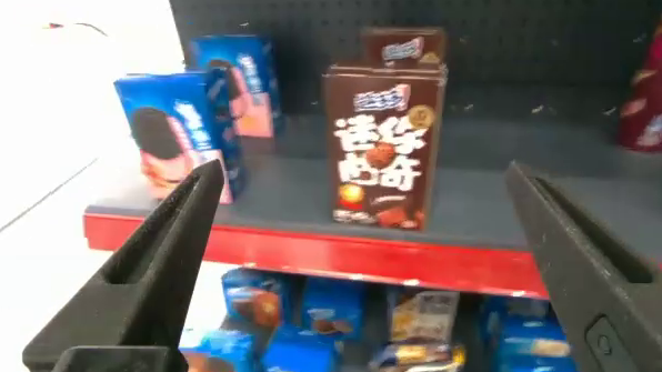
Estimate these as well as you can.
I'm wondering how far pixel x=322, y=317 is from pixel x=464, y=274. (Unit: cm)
40.0 centimetres
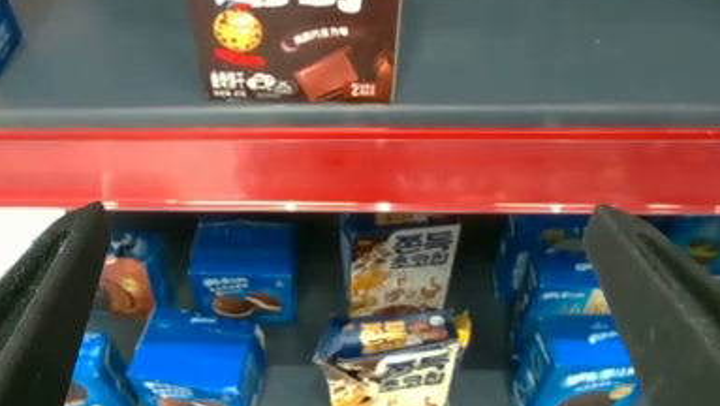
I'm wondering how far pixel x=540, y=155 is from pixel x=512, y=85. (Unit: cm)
6.3 centimetres
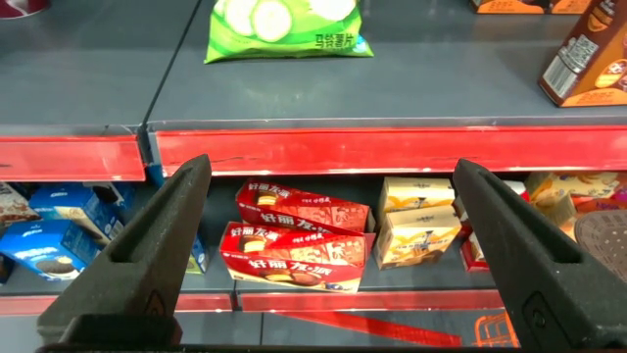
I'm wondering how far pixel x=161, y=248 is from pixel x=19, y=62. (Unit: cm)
39.2 centimetres
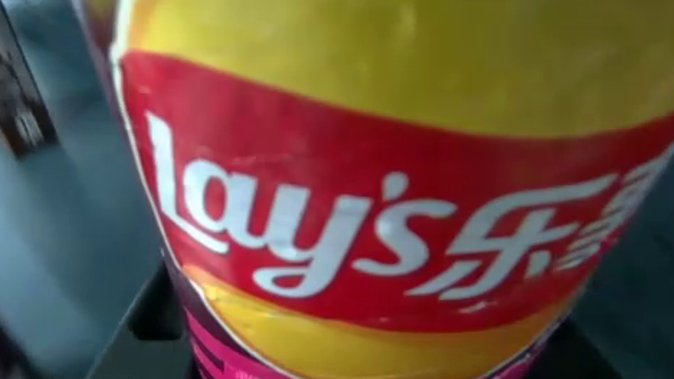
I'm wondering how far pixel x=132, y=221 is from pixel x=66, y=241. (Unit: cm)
5.1 centimetres
